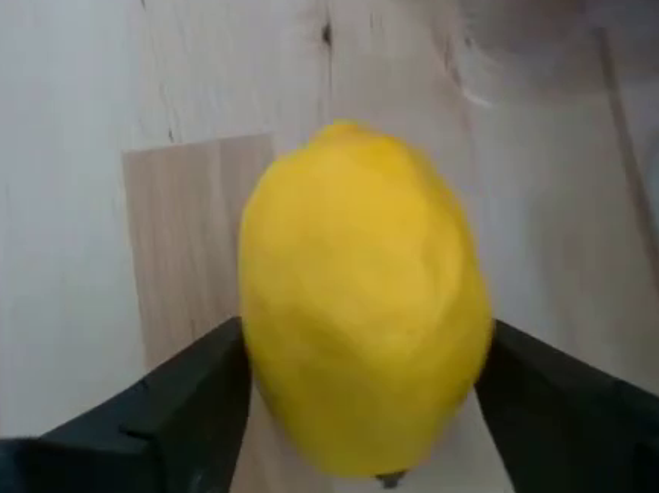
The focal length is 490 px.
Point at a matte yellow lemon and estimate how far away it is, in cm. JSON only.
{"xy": [364, 289], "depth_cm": 7.9}
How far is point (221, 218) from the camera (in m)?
0.122
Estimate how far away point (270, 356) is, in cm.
8.8
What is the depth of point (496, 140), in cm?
12.9
